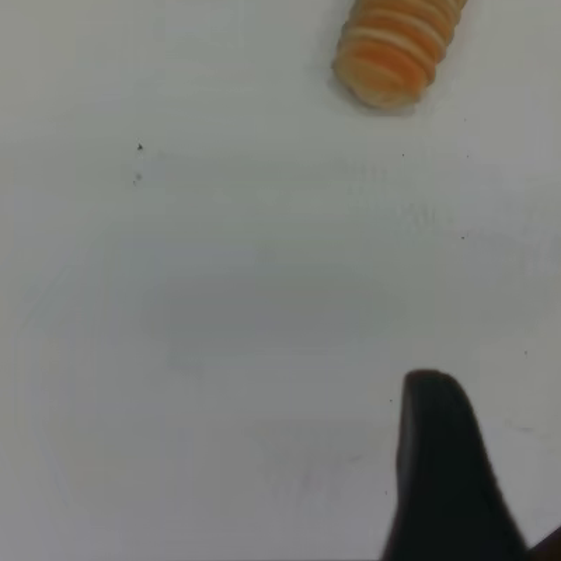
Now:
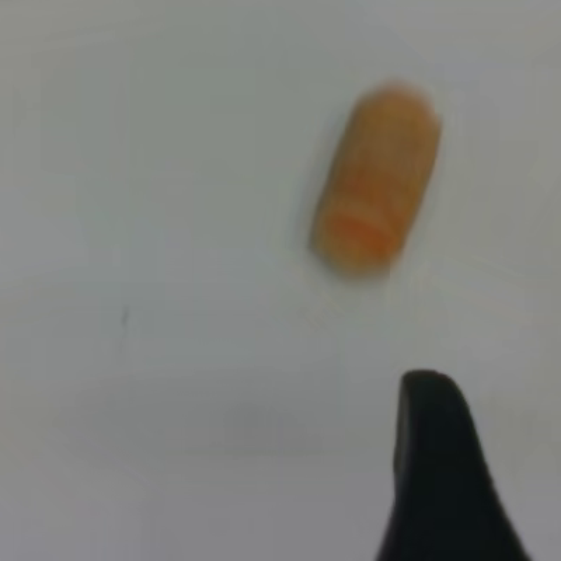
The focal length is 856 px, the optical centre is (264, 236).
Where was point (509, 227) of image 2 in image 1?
[547, 60]
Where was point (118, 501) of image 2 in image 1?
[137, 336]
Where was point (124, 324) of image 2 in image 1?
[138, 161]
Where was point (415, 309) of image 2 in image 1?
[443, 146]
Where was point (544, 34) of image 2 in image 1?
out of view
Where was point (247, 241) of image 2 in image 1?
[266, 76]
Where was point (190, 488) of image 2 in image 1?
[209, 324]
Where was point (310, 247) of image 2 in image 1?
[333, 82]
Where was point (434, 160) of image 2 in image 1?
out of view
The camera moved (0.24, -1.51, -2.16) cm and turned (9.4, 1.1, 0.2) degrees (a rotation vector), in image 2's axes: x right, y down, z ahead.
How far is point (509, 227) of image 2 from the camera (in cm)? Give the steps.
Match in image 1: (547, 60)
Lens distortion: small
With the camera's turn undone = (547, 60) rotated by (-9.4, -1.1, -0.2) degrees = (523, 203)
Disparity in y = 203 − 227 = -24 px
Pixels from centre = 203 − 236 = -33 px
Depth = (focal length × move down − pixels from centre × move ahead) ÷ disparity = (856 × (-1.51) − (-33) × (-2.16)) ÷ (-24) = (-1292.56 − 71.28) ÷ (-24) = -1363.84 ÷ (-24) = 56.8 cm
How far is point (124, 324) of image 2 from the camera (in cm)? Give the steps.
Match in image 1: (138, 161)
Lens distortion: small
With the camera's turn undone = (138, 161) rotated by (-9.4, -1.1, -0.2) degrees = (121, 302)
Disparity in y = 302 − 324 = -22 px
Pixels from centre = 302 − 236 = 66 px
Depth = (focal length × move down − pixels from centre × move ahead) ÷ disparity = (856 × (-1.51) − 66 × (-2.16)) ÷ (-22) = (-1292.56 − (-142.56)) ÷ (-22) = -1150 ÷ (-22) = 52.3 cm
